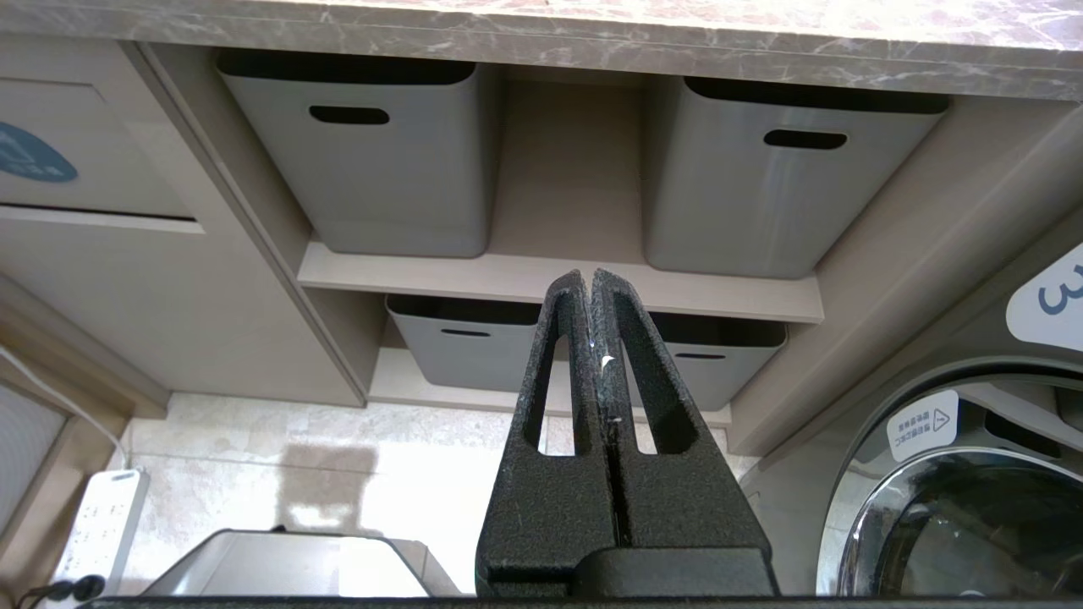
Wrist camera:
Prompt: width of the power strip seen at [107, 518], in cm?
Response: 10.8 centimeters

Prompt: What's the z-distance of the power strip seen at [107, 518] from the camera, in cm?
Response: 96.8 centimeters

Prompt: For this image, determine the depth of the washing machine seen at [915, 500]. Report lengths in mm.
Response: 561 millimeters

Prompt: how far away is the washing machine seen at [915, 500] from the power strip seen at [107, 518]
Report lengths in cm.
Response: 125.1 centimeters

